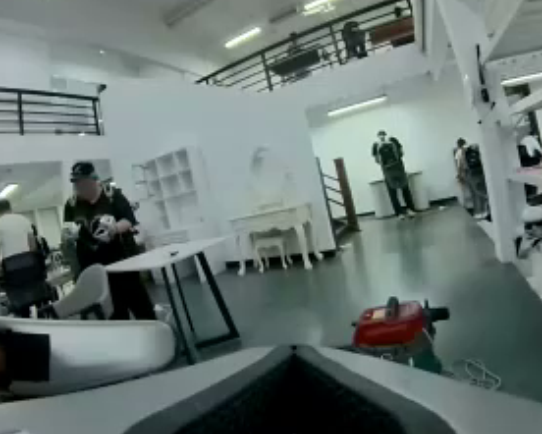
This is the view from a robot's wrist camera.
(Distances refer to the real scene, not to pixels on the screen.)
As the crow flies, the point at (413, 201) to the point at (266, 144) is 3.11 metres.
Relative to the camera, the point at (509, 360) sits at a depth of 1.03 metres.
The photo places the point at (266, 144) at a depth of 3.83 metres.
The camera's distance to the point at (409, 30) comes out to 4.10 metres.
